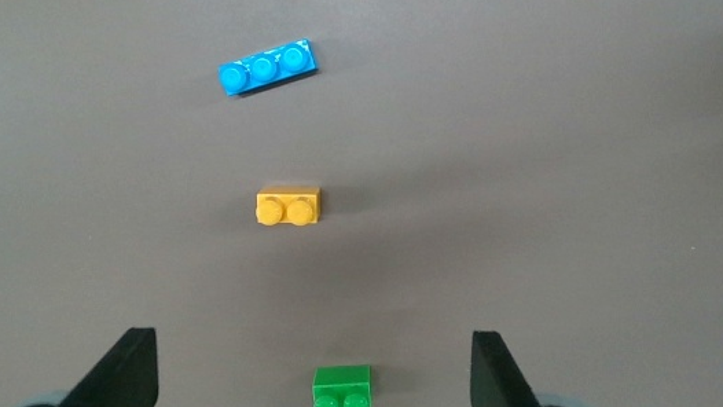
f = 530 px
Can you tell how far the yellow block is from the camera? A rough figure will do.

54 centimeters.

How far ahead along the tool axis is the blue three-stud brick from the TCP? A rough figure will do.

37 centimeters.

Along the tool's up/down axis, how far is the blue three-stud brick from the gripper's pointing line? A rough figure will do.

Up by 10 centimeters.

Would the tool's pointing direction hit within 3.3 centimeters of the yellow block? Yes or no?

No.

How far apart sideways are the gripper tips and the blue three-stud brick, and in what direction? A rough figure will do.

Left by 7 centimeters.

